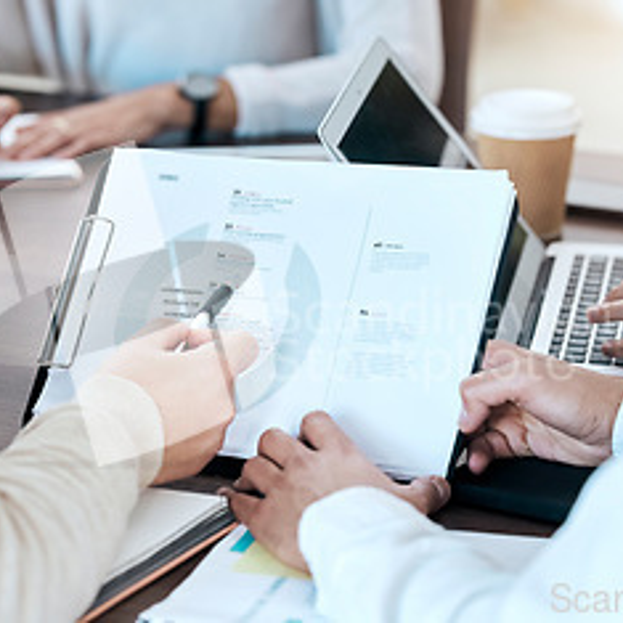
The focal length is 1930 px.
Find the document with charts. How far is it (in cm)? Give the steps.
Position in the image: (303, 287)
Edges: (80, 250), (483, 319)
Size in pixels = sqrt((483 - 80)^2 + (319 - 250)^2) = 409 px
True size: about 27.8 cm
Distance from the camera = focal length * true size / size in pixels = 1930 * 27.8 / 409 = 131.2 cm
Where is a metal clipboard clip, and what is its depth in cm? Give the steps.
Position in the image: (75, 292)
Edges: (51, 367), (99, 216)
Size in pixels = sqrt((99 - 51)^2 + (367 - 216)^2) = 158 px
True size: about 11.0 cm
Distance from the camera = focal length * true size / size in pixels = 1930 * 11.0 / 158 = 134.4 cm
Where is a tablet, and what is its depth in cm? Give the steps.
Position in the image: (391, 120)
Edges: (340, 94), (475, 165)
Size in pixels = sqrt((475 - 340)^2 + (165 - 94)^2) = 153 px
True size: about 11.3 cm
Distance from the camera = focal length * true size / size in pixels = 1930 * 11.3 / 153 = 142.5 cm
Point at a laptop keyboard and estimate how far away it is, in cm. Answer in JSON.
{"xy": [589, 295], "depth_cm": 147.5}
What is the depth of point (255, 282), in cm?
132.0
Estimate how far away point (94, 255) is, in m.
1.353
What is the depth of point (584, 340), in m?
1.409
